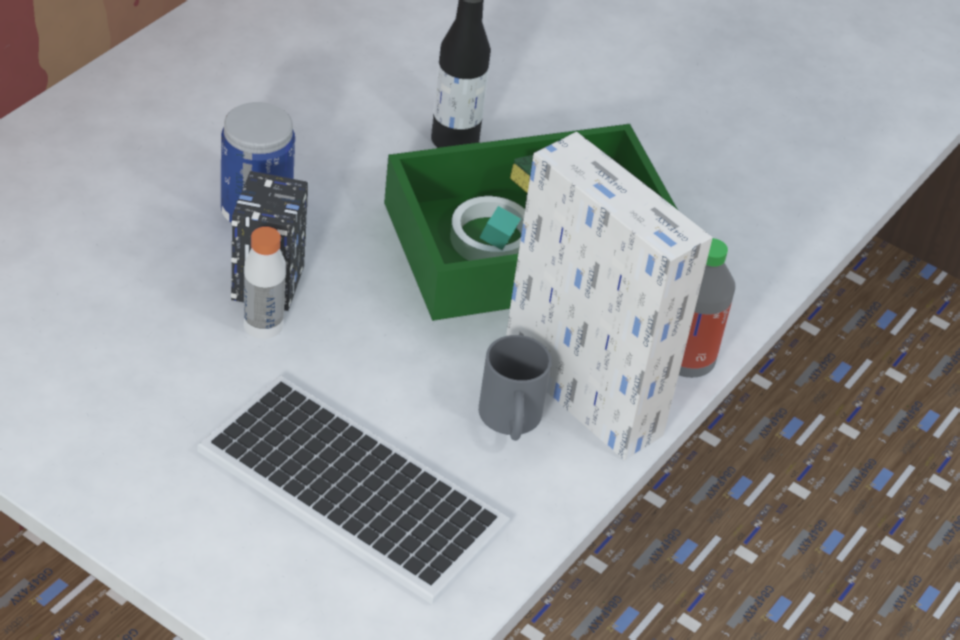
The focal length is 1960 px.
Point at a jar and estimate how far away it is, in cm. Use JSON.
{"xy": [254, 148], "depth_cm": 215.9}
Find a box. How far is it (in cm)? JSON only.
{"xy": [606, 291], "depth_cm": 194.9}
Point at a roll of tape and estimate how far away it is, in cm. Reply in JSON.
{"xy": [479, 211], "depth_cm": 229.0}
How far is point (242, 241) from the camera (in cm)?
209.9
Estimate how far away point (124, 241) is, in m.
2.215
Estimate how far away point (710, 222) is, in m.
2.336
